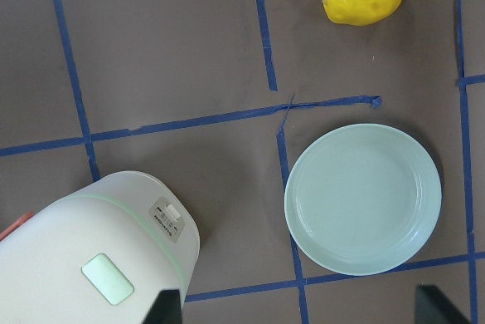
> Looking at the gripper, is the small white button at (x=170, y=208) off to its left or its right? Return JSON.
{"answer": "left"}
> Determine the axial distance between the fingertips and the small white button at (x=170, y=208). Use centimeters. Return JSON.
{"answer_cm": 26.7}
